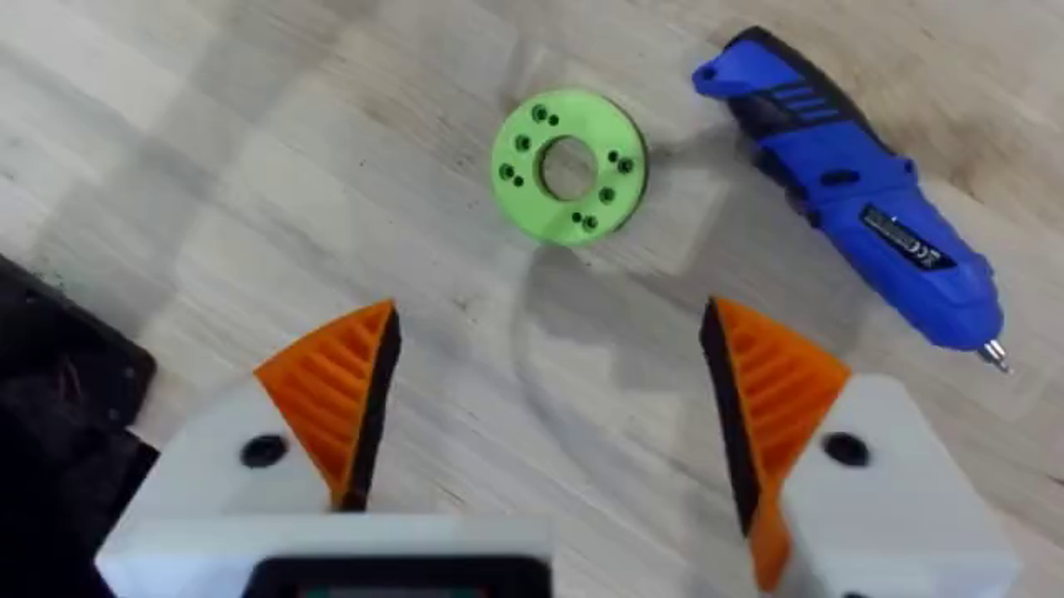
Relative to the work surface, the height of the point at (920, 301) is 3.7 cm.
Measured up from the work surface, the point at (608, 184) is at 2.2 cm.
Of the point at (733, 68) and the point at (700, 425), the point at (733, 68) is higher.
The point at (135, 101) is 0.0 cm above the work surface.
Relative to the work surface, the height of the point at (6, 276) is 1.6 cm.
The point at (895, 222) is 4.1 cm above the work surface.
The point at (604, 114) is 2.0 cm above the work surface.
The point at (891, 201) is 4.0 cm above the work surface.
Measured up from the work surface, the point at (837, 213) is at 3.7 cm.
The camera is 37.3 cm above the work surface.
